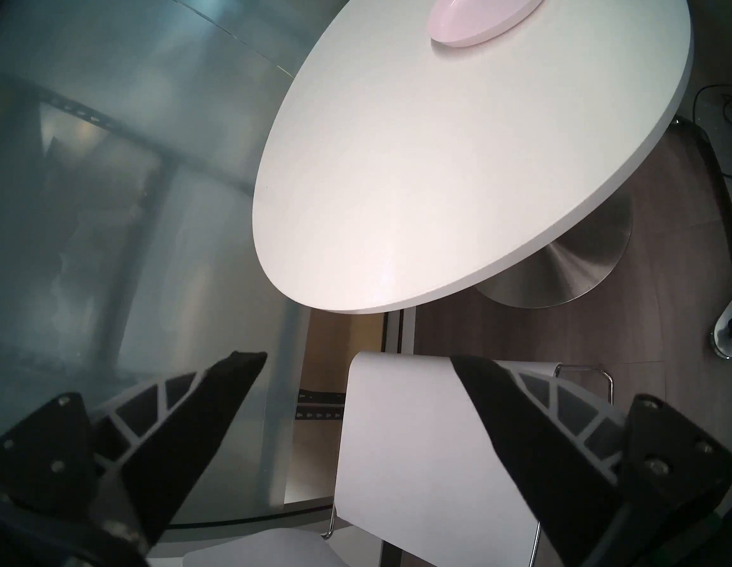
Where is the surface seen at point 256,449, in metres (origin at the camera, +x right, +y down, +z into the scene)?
(-0.290, 0.446, 0.782)

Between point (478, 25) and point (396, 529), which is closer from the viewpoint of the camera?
point (478, 25)

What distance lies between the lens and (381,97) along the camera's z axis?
453 mm

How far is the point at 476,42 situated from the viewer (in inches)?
12.98

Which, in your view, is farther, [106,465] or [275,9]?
[275,9]

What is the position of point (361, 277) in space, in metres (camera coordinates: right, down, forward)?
(-0.004, -0.007, 0.367)

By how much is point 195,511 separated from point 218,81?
1.170 meters

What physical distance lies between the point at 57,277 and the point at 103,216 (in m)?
0.170

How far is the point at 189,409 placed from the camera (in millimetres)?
73

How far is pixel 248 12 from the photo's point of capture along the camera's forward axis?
917 mm

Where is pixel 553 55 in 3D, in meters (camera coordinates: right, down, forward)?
(0.185, -0.223, 0.258)

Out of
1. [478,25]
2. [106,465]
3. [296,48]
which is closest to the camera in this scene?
[106,465]

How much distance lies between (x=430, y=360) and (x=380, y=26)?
658 mm

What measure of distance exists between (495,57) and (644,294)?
77.0cm

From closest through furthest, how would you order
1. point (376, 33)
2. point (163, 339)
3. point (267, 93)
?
point (376, 33), point (163, 339), point (267, 93)

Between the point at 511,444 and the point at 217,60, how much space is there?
1158 millimetres

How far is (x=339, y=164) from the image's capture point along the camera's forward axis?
1.581ft

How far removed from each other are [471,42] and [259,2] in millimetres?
1107

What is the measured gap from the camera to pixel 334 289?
0.397 meters

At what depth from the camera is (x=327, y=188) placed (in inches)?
19.15

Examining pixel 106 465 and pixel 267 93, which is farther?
pixel 267 93

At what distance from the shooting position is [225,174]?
84.3 cm

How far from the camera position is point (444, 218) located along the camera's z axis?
11.97 inches
